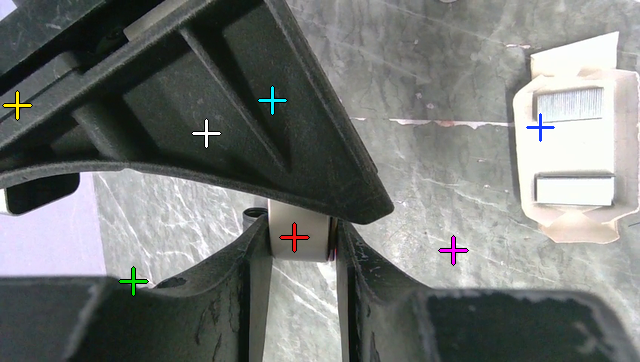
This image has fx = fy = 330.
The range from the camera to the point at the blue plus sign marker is 14.6 centimetres.
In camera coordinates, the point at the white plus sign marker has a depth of 9.6 centimetres.
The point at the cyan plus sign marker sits 9.3 centimetres from the camera.
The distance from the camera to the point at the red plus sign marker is 12.3 centimetres.
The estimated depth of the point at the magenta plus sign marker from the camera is 18.6 centimetres.
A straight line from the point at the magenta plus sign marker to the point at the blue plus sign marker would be 7.9 centimetres long.
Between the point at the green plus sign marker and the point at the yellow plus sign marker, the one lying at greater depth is the point at the green plus sign marker.
